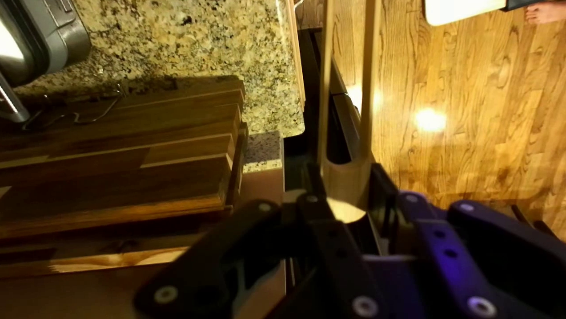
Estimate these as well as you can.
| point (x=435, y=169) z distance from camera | 2.05 m. |
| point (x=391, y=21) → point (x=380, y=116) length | 0.50 m. |
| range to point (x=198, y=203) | 0.35 m. |
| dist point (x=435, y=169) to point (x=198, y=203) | 2.00 m. |
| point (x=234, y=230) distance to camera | 0.11 m. |
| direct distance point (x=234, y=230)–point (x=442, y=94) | 1.86 m. |
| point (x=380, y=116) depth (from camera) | 1.79 m. |
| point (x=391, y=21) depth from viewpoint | 1.48 m. |
